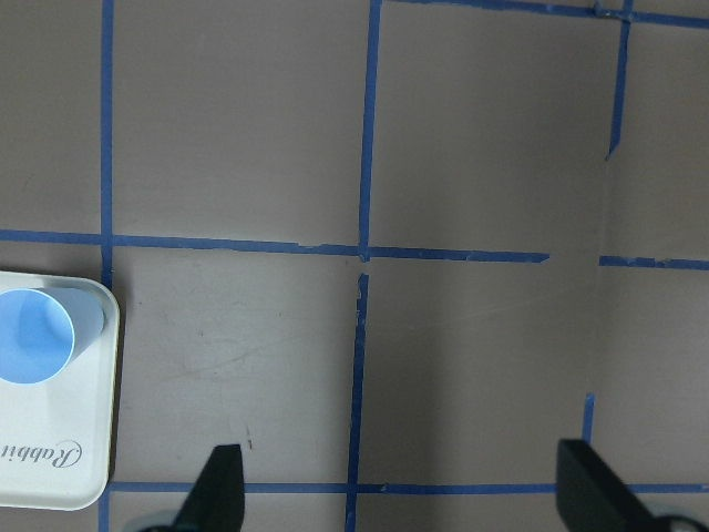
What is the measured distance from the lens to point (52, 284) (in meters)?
0.471

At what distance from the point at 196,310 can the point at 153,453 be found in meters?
0.147

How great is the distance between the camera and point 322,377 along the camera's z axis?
0.505 meters

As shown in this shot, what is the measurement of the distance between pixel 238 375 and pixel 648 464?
0.438 m

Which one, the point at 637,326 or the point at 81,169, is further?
the point at 637,326

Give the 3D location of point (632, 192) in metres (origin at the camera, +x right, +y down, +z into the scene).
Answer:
(0.274, -0.076, 0.513)

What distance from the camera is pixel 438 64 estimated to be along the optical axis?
1.594ft

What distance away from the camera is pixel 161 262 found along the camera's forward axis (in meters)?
0.482

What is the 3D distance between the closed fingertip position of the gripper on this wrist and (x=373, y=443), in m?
0.374

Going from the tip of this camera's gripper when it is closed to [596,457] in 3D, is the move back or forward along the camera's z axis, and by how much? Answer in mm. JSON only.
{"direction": "back", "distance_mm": 28}

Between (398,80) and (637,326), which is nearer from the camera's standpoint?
(398,80)

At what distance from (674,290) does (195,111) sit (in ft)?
1.658

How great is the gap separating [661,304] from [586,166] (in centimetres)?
16.3

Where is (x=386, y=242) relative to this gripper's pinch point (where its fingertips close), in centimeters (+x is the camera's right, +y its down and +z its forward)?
(1.5, -8.3, 33.7)

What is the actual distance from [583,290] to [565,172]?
0.394ft

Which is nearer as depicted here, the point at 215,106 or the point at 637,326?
the point at 215,106

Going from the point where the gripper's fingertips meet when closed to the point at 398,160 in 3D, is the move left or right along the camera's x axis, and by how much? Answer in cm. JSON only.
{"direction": "right", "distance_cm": 2.6}

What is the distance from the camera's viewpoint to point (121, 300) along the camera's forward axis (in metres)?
0.482

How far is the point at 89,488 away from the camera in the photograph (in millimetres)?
491

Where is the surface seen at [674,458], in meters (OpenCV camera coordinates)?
(0.337, 0.202, 0.544)

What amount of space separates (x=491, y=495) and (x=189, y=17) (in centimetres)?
55.0

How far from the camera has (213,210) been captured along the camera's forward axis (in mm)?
482

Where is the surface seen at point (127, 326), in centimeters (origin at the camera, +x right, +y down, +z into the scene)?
(-21.7, 5.5, 48.5)

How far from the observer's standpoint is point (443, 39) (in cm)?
48.4

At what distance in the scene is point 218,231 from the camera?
48.4 cm
